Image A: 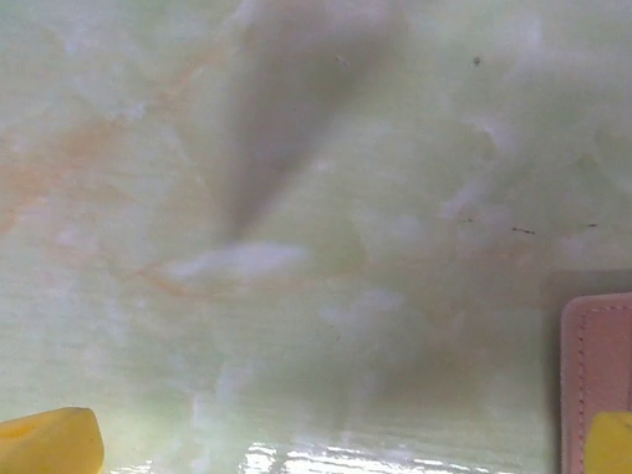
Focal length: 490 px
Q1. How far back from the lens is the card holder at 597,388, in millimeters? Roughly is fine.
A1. The camera is 116 millimetres from the card holder at 597,388.

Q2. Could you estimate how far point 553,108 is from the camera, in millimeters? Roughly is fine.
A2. Somewhere near 112 millimetres.

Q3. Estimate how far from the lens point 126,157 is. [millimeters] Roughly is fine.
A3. Maybe 107 millimetres.

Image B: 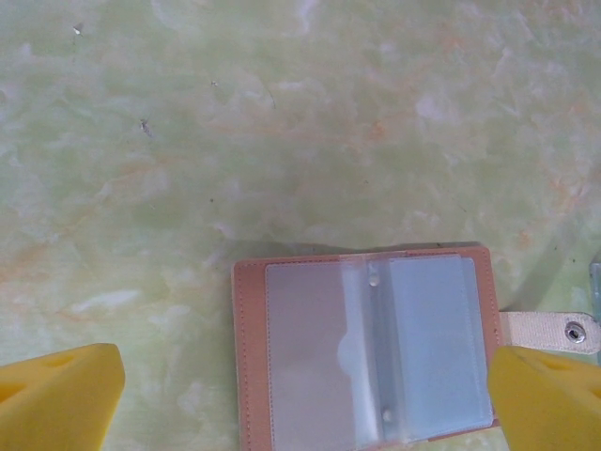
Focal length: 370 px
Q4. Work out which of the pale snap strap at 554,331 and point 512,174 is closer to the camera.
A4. That's the pale snap strap at 554,331.

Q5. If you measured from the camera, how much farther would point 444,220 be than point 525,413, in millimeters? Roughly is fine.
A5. Point 444,220 is 152 millimetres farther back.

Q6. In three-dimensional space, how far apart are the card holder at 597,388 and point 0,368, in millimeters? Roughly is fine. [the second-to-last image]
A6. Just about 139 millimetres.

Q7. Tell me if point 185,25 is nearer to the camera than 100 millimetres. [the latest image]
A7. No

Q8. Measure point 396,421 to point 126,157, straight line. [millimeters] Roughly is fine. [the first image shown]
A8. They're about 86 millimetres apart.

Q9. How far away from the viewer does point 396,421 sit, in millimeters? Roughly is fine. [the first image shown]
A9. It's 114 millimetres away.

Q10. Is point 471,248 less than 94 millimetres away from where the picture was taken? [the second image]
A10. No

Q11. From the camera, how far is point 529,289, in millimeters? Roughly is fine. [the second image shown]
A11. I'd estimate 239 millimetres.

